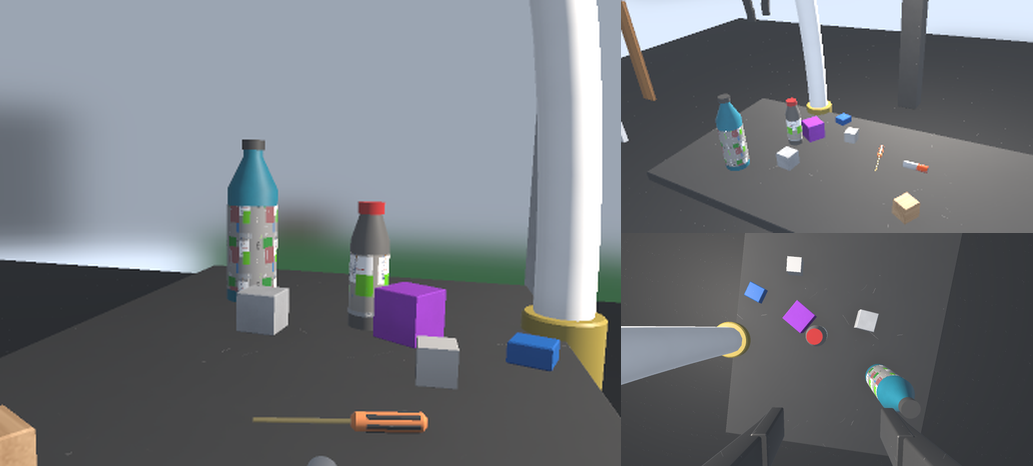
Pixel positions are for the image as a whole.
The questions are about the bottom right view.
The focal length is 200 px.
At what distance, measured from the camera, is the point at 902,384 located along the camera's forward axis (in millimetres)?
345

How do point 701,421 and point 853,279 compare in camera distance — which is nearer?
point 853,279

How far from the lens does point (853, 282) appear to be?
1.596 feet

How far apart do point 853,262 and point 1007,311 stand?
1.49 meters

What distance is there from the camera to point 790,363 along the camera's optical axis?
0.51 meters

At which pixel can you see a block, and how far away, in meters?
(755, 292), 0.473 meters

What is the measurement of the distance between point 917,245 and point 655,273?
67.46 inches

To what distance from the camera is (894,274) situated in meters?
0.48

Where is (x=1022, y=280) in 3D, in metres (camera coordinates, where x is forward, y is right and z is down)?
(1.339, 1.350, -0.475)

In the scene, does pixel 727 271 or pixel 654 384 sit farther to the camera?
pixel 654 384

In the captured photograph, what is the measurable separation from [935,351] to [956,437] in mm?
1362

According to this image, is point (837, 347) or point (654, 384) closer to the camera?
point (837, 347)

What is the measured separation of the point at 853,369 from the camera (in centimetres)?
50.9

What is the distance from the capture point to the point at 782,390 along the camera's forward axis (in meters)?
0.52

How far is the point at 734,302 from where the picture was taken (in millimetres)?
1398

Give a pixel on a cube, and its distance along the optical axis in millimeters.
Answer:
(799, 316), 445 millimeters

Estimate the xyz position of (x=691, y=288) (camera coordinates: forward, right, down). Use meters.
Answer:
(1.394, -0.955, -0.431)

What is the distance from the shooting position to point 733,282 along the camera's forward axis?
138.3 cm

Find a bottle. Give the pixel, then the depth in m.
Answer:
(816, 335), 0.361 m

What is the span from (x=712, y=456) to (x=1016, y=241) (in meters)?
2.68
